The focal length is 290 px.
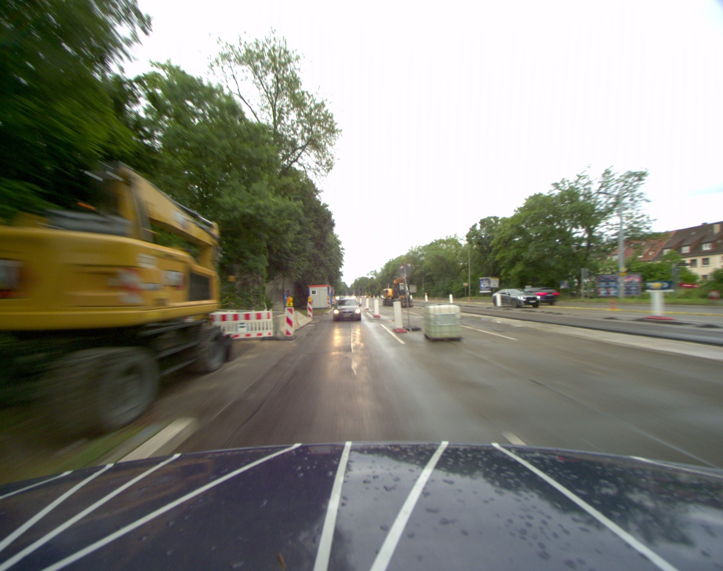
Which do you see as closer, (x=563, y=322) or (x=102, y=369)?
(x=102, y=369)

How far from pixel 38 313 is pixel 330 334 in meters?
9.60

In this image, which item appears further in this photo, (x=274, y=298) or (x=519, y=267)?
(x=519, y=267)

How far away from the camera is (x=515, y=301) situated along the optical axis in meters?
25.1

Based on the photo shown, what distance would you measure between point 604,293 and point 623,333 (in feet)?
104

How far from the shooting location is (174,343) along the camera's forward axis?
16.5ft

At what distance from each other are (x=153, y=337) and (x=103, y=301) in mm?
1400

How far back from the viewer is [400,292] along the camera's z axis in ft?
128

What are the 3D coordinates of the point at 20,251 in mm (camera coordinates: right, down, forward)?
(-3869, -382, 3090)

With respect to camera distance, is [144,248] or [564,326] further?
[564,326]

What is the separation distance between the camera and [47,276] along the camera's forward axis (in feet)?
10.4

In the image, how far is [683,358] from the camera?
6.90 meters

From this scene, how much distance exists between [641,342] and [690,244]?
224 feet

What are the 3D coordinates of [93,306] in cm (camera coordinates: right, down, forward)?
(-342, 27, 348)

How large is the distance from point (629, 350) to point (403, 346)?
6.10 m

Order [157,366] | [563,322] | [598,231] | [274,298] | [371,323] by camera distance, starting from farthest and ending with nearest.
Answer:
[598,231], [274,298], [371,323], [563,322], [157,366]

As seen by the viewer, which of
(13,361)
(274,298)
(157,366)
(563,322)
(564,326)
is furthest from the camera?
(274,298)

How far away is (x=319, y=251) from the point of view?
39.7 m

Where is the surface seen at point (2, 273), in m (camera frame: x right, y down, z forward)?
(-4.06, -0.13, 3.06)

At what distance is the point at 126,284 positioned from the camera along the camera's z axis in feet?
11.9

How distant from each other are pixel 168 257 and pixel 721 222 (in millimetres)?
82173

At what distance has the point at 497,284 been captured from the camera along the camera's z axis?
48.6 metres

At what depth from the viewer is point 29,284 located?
3.12m
